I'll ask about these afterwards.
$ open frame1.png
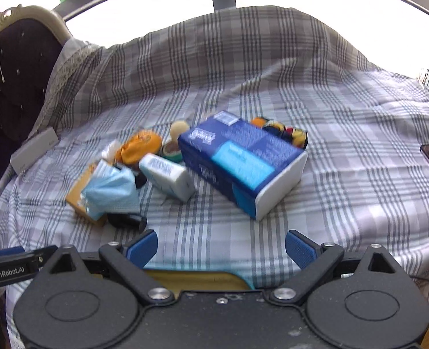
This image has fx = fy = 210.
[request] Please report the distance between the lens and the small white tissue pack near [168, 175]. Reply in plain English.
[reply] 27.7 cm.
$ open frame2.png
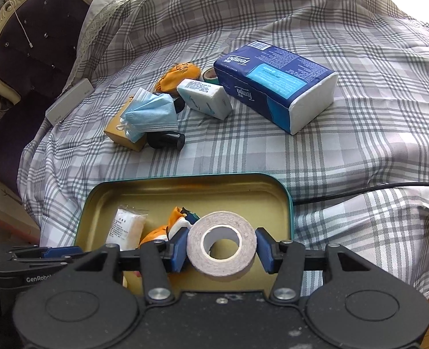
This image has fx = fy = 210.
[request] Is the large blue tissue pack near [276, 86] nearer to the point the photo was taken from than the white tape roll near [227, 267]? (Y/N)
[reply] N
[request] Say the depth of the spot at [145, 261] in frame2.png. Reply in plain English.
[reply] It's about 7.7 cm away.
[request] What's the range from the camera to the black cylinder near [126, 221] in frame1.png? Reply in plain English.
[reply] 27.4 cm from the camera.
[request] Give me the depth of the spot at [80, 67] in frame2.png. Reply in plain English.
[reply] Somewhere near 55.4 cm.
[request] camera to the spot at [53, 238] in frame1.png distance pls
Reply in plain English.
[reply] It's roughly 29.8 cm from the lens.
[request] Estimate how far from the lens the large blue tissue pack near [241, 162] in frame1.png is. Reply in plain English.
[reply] Close to 25.8 cm.
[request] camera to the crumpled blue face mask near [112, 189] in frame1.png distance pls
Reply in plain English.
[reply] I'd estimate 27.0 cm.
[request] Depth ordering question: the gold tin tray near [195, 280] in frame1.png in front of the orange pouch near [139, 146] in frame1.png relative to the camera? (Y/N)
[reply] Y
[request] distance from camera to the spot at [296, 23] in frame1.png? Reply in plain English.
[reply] Roughly 44.2 cm from the viewpoint.
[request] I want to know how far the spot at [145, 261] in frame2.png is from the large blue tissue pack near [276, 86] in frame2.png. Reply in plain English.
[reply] I'd say 23.5 cm.
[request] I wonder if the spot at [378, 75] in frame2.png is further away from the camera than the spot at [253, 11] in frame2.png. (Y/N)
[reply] N
